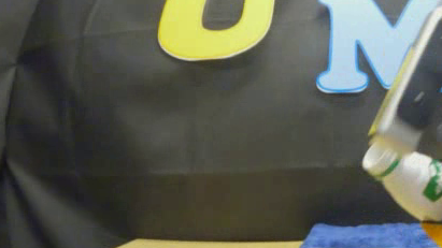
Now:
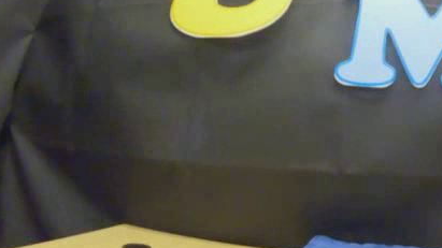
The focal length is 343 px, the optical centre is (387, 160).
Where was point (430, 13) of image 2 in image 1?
[392, 23]
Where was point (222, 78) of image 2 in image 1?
[216, 95]
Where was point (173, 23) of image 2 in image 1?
[163, 48]
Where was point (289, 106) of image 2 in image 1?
[281, 115]
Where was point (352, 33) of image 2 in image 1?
[327, 47]
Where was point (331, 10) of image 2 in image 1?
[306, 26]
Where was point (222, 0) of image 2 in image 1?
[206, 24]
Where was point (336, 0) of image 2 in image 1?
[309, 17]
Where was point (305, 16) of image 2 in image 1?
[284, 33]
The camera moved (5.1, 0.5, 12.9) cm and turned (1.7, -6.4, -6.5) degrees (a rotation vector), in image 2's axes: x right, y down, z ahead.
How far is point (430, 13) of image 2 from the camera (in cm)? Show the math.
Same point in image 1: (392, 23)
Lens distortion: too large to triangulate
Depth by eye ≈ 72.1 cm
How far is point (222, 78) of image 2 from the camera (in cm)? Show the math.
Same point in image 1: (216, 95)
Lens distortion: too large to triangulate
Depth by eye ≈ 66.8 cm
